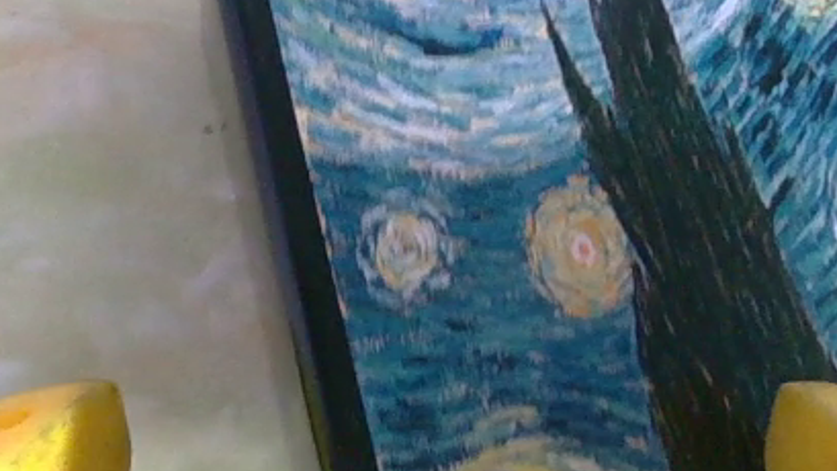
In the camera on the hand, the tin near (457, 39) is how much up or down from the gripper center line? Roughly is fine. Up: 3 cm.
Going 1 cm along the direction the fingers point: short of the tin near (457, 39) still? Yes.
